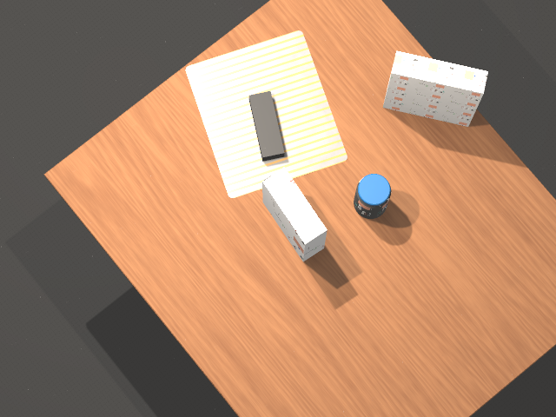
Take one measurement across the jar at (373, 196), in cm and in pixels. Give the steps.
Physical size ≈ 7.5 cm
Edge pixels: (356, 191), (387, 201)
Apparent size = √((387 - 356)² + (201 - 191)²) = 33 px
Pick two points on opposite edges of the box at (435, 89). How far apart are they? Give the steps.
Physical size ≈ 21.1 cm
Edge pixels: (389, 79), (480, 99)
Apparent size = √((480 - 389)² + (99 - 79)²) = 93 px
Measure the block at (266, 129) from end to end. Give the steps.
Physical size ≈ 16.3 cm
Edge pixels: (259, 93), (273, 158)
Apparent size = √((273 - 259)² + (158 - 93)²) = 66 px
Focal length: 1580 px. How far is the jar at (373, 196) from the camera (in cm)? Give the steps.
Depth = focal length · physical size / apparent size = 1580 · 7.5 / 33 = 359.1 cm
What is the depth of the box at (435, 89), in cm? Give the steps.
Depth = focal length · physical size / apparent size = 1580 · 21.1 / 93 = 358.5 cm
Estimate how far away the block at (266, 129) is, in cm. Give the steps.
Depth = focal length · physical size / apparent size = 1580 · 16.3 / 66 = 390.2 cm
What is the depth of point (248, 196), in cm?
375.2
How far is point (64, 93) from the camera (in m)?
4.541
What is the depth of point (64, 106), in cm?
453.3
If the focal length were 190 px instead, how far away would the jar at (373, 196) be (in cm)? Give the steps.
Depth = focal length · physical size / apparent size = 190 · 7.5 / 33 = 43.2 cm
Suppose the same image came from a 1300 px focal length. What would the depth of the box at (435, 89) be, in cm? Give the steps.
Depth = focal length · physical size / apparent size = 1300 · 21.1 / 93 = 294.9 cm
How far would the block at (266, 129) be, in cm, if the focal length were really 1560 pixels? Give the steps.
Depth = focal length · physical size / apparent size = 1560 · 16.3 / 66 = 385.3 cm
